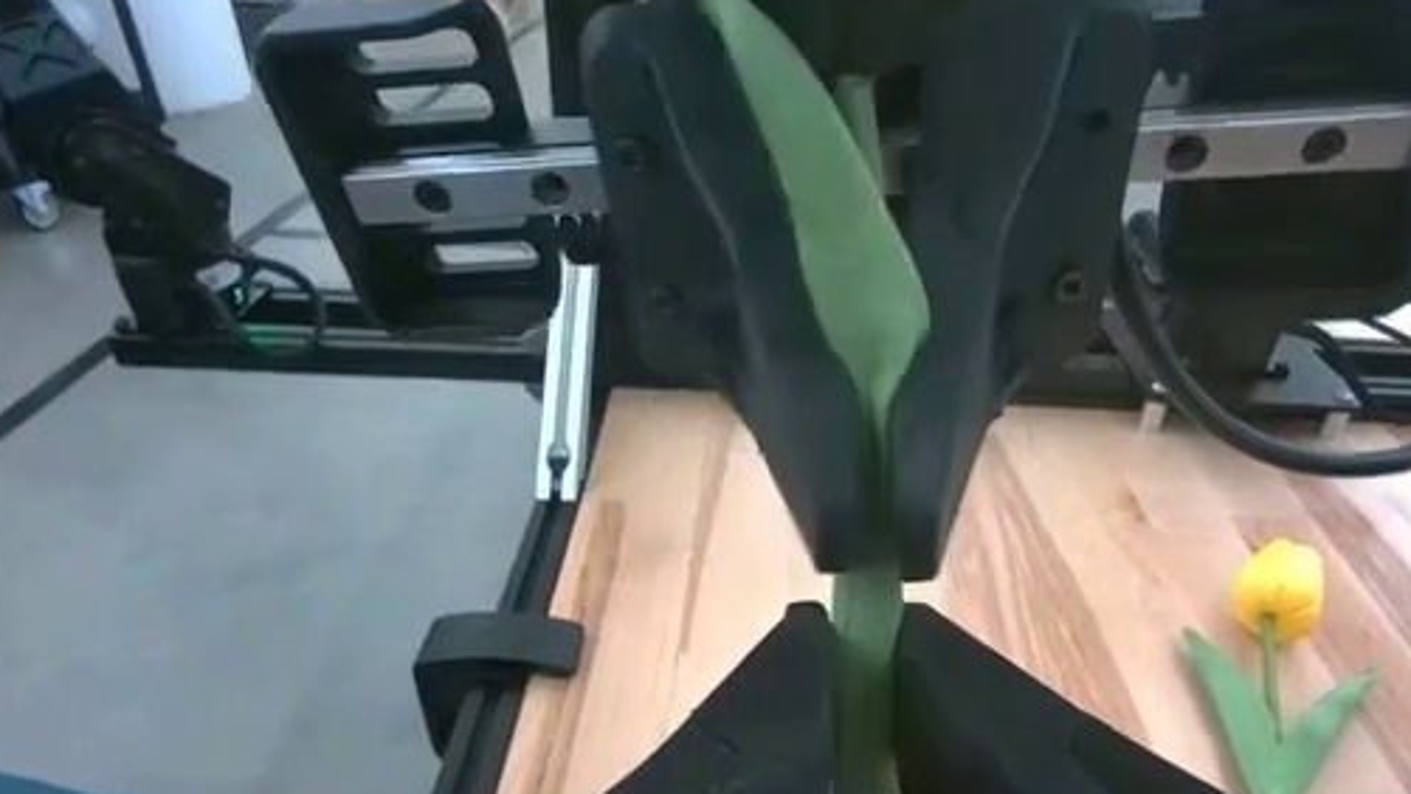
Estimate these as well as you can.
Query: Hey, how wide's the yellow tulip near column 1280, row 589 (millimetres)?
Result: My estimate is 34 mm.
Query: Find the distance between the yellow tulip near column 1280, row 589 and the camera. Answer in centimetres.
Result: It's 36.9 cm away.
